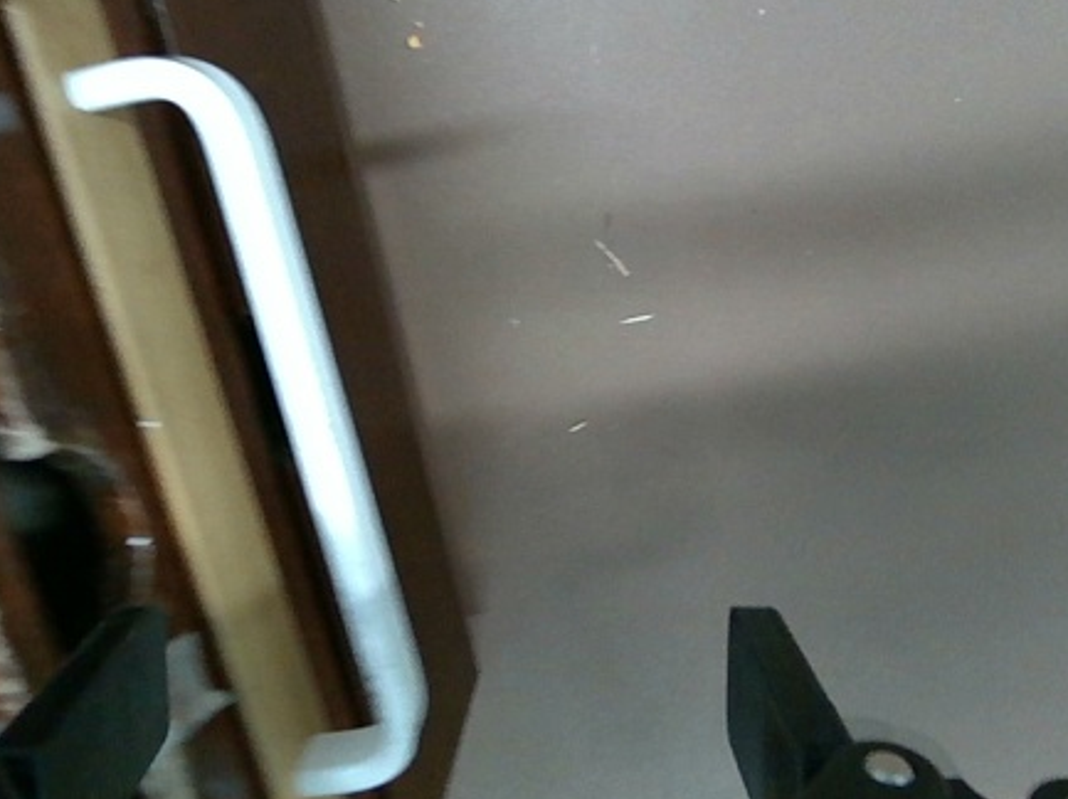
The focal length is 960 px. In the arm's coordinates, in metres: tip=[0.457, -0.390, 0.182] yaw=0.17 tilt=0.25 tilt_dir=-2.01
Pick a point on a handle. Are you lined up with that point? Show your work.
Handle: pixel (292, 405)
Spot straight below the gripper: (554, 290)
Gap right in the image ≈ -0.037 m
Gap up in the image ≈ 0.026 m, ignoring height (the point only appears below the landing spot because of the viewpoint)
Image right, in the arm's axes = (cos(yaw), sin(yaw)) = (cos(0.17), sin(0.17)) = (0.986, 0.169)
Image up, in the arm's axes = (-sin(yaw), cos(yaw)) = (-0.169, 0.986)
Move = gap right · image right + gap up · image up = -0.037 · (0.986, 0.169) + 0.026 · (-0.169, 0.986) = (-0.041, 0.019) m
New position = tip + move = (0.457, -0.390) + (-0.041, 0.019) = (0.416, -0.371) m
Length of the move = √((-0.041)² + 0.019²) = 0.045 m
Lined up (within 0.02 m)? 0.045 ≥ 0.02, so no
